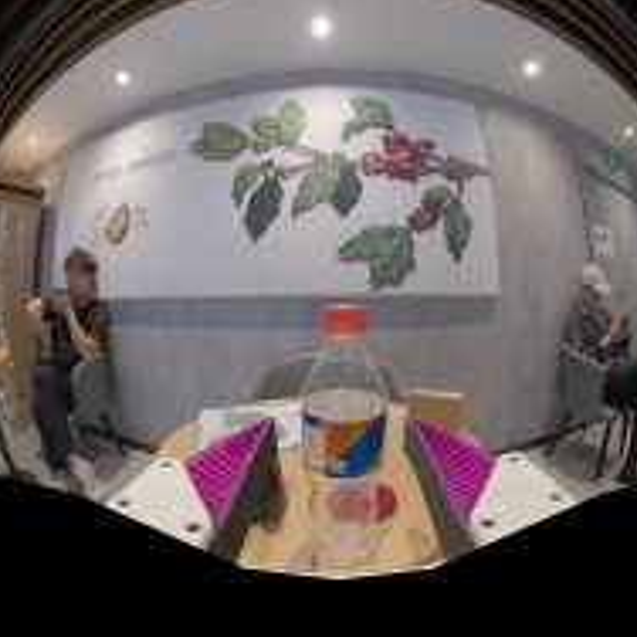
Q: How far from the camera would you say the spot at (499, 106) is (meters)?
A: 1.29 metres
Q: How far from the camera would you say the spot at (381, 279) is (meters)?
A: 1.40 metres
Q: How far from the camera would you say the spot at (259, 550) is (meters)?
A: 0.23 metres
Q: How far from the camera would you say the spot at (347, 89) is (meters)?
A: 1.32 metres
